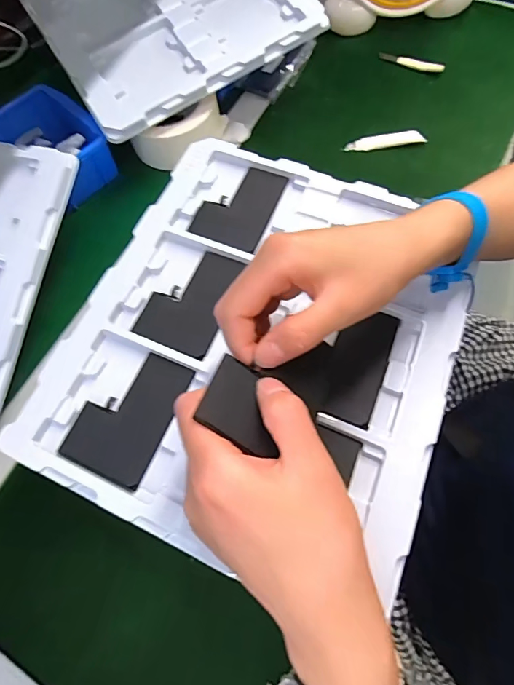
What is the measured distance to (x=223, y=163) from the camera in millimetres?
404

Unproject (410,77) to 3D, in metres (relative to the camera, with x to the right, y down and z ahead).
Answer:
(0.204, -0.353, 0.532)

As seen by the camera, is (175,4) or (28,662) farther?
(175,4)

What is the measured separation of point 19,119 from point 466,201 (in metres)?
0.501

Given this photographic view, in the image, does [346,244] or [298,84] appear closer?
[346,244]

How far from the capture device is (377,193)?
1.223 ft

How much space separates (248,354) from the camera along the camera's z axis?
240mm

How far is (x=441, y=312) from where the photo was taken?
0.330 metres

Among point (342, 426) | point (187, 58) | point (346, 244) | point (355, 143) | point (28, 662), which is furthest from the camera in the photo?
point (355, 143)

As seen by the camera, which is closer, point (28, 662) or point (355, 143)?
point (28, 662)

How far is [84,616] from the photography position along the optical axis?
0.364m

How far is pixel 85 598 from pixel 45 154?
38.1cm

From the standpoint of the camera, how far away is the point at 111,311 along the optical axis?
0.351m

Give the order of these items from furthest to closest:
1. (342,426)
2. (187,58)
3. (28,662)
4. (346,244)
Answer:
(187,58) > (28,662) > (342,426) > (346,244)

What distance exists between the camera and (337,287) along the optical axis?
226 mm

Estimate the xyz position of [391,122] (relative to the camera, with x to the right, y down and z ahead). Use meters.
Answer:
(0.164, -0.270, 0.496)

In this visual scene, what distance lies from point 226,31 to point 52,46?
0.197 m

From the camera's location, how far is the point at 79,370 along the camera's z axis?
33.3 cm

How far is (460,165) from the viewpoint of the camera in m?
0.501

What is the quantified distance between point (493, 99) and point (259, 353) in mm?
512

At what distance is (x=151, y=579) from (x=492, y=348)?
466 mm

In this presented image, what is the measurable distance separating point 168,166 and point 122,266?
0.671 feet

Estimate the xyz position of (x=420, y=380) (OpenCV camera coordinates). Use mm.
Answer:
(119, 25, 318)
